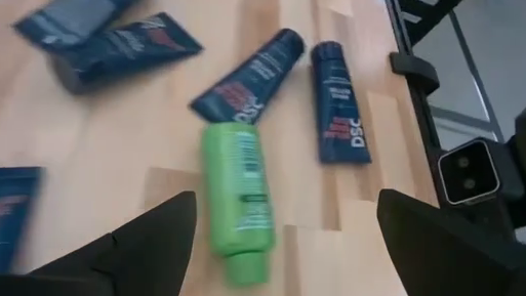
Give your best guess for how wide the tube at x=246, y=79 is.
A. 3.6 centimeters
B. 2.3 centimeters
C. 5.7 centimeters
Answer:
A
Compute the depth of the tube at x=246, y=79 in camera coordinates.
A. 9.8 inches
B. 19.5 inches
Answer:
A
